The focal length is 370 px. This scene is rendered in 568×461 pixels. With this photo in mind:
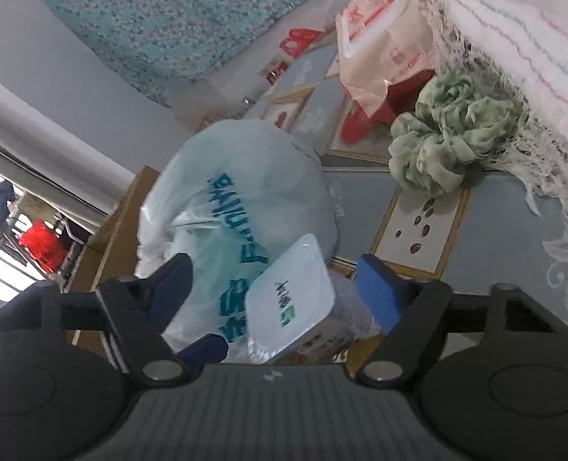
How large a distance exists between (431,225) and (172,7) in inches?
71.44

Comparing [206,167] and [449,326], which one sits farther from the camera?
[206,167]

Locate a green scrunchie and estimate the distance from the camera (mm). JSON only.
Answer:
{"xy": [443, 133], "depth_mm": 195}

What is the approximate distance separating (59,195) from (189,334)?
169.1 cm

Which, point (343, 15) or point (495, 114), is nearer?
point (495, 114)

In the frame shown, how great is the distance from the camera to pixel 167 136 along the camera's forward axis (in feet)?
6.168

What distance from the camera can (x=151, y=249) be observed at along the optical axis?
29.5 centimetres

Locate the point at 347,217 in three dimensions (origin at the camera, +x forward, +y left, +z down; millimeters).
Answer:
(287, -49, -10)

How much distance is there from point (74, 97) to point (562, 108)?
188.9 centimetres

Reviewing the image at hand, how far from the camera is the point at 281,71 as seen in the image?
1.815m

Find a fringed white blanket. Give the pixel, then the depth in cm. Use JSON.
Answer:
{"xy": [543, 33], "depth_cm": 13.6}

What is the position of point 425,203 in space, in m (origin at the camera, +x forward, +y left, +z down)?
(0.229, -0.091, -0.015)

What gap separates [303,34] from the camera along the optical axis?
152.7 centimetres

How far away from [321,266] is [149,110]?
1941mm

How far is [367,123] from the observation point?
0.324m

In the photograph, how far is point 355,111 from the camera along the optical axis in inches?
13.83

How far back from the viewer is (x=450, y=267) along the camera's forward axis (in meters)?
0.194

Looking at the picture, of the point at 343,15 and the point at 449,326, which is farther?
the point at 343,15

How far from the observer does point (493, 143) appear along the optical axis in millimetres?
189
